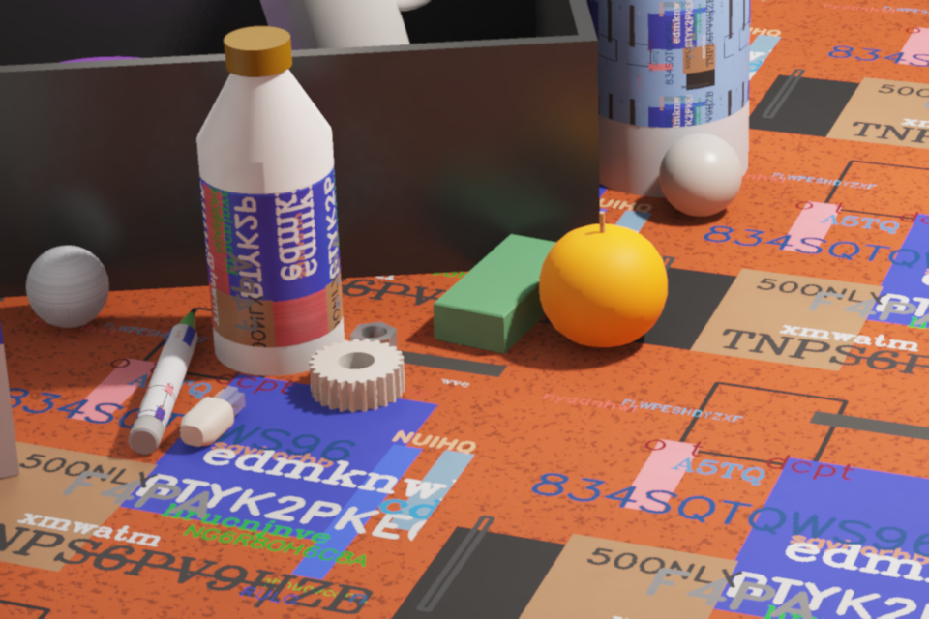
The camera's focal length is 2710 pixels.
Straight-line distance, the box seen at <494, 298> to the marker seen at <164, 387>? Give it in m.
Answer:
0.17m
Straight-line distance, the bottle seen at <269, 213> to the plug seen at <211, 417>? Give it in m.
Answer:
0.10m
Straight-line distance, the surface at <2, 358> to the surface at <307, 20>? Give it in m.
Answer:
0.31m
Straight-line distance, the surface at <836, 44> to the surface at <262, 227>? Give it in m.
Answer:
0.51m
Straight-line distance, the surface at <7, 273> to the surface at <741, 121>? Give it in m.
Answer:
0.39m
